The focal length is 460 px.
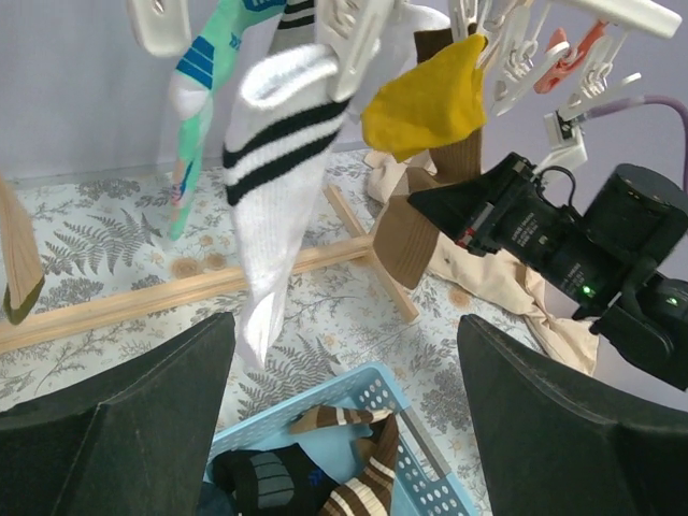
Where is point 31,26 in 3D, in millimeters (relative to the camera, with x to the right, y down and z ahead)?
(-334, -248, 499)

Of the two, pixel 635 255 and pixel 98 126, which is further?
pixel 98 126

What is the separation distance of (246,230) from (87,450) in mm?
126

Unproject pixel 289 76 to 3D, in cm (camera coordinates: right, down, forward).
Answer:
(-1.7, -5.8, 15.0)

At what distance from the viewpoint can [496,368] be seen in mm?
109

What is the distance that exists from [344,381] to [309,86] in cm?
40.8

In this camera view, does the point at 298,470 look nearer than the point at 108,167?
Yes

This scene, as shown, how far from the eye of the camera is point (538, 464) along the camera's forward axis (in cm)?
8.5

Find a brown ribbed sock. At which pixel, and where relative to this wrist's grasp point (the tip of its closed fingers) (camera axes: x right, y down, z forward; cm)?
(406, 232), offset (6.7, -4.8, 35.1)

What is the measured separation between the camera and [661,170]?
65.3 cm

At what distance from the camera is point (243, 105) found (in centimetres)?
14.0

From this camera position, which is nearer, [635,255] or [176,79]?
[635,255]

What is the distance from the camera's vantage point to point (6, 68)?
517mm

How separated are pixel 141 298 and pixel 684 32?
2.517 feet

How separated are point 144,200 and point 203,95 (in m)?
0.253

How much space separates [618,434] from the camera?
6.0 cm

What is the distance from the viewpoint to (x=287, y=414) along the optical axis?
490mm

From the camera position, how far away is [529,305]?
2.530ft
